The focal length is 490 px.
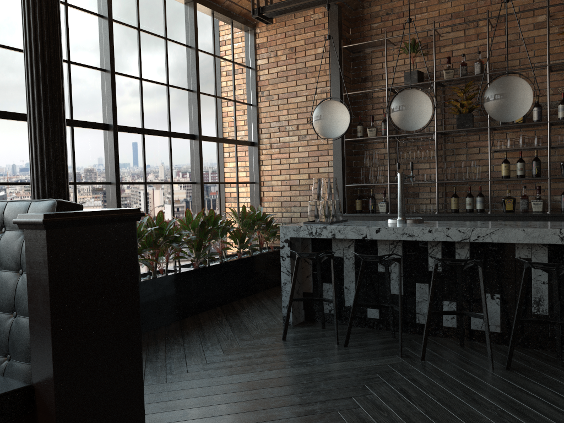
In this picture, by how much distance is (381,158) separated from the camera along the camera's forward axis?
20.3ft

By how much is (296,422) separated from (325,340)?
1.41 meters

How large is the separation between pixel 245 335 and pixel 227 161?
2751 millimetres

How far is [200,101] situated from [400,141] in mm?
2434

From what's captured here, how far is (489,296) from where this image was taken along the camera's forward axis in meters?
3.68

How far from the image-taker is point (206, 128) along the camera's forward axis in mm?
5932

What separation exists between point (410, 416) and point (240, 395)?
981 mm

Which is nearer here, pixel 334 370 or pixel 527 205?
pixel 334 370

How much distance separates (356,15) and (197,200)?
3.17 meters

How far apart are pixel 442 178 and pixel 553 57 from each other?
1.73m

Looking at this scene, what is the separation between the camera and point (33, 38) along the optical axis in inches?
106

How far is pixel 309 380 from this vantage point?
3.10 metres

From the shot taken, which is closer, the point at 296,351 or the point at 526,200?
the point at 296,351

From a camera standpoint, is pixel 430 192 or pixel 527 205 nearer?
pixel 527 205

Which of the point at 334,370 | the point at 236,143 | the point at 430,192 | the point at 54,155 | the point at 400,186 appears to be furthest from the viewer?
the point at 236,143

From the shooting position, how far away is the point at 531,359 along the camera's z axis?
11.0 feet

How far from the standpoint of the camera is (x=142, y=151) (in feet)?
16.6

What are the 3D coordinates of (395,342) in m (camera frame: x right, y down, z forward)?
(0.88, 1.02, 3.82)

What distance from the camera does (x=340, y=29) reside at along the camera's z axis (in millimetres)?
6108

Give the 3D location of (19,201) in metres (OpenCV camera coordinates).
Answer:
(-1.15, -0.04, 2.13)

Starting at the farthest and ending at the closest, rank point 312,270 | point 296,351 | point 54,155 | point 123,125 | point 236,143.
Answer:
point 236,143
point 123,125
point 312,270
point 296,351
point 54,155

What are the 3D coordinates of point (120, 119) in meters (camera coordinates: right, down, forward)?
(-1.59, -0.90, 4.81)

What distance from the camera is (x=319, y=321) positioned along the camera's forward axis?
446 centimetres
